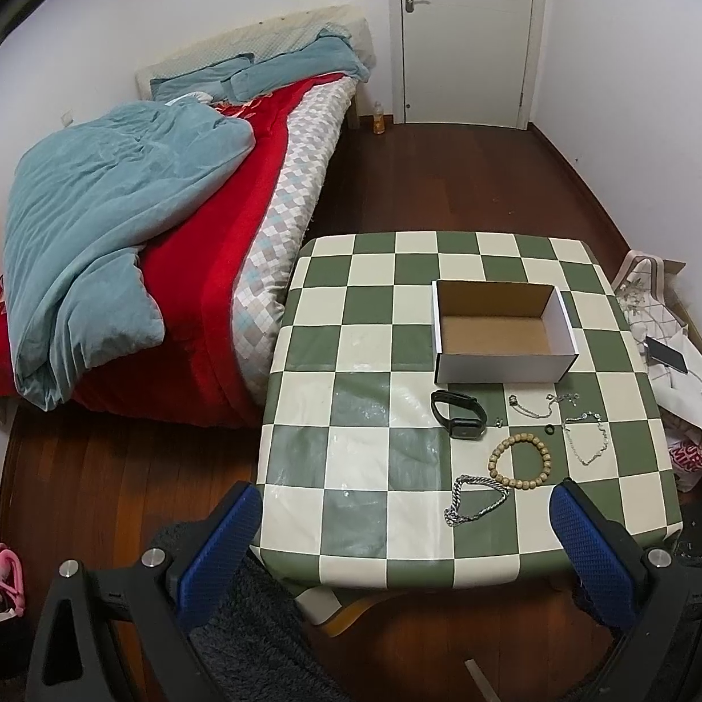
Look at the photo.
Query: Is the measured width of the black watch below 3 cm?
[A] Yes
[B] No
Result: [B]
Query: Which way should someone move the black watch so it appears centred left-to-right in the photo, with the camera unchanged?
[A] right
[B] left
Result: [B]
